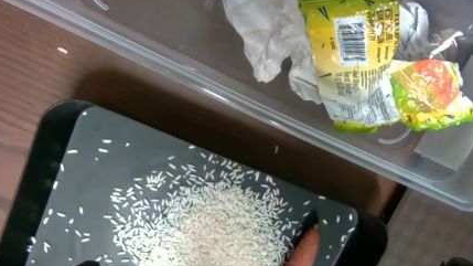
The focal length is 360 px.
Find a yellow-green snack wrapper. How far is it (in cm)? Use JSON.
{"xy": [350, 9], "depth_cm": 20.3}
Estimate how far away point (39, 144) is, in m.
0.24
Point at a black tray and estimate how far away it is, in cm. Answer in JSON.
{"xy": [77, 123], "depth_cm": 26.6}
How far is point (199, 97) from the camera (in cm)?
27.9
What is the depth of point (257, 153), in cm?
29.8
